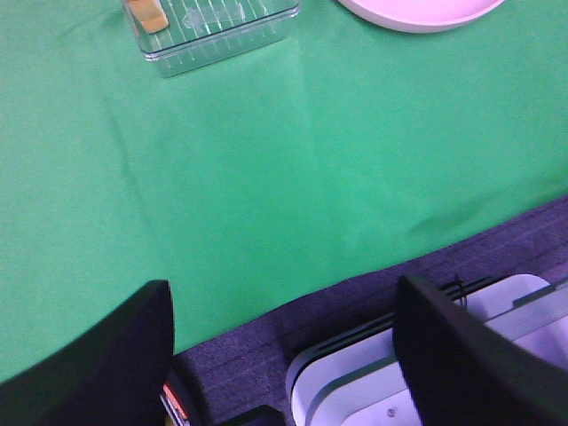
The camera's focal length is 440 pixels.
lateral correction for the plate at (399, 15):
Right.
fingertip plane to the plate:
32.2 cm.
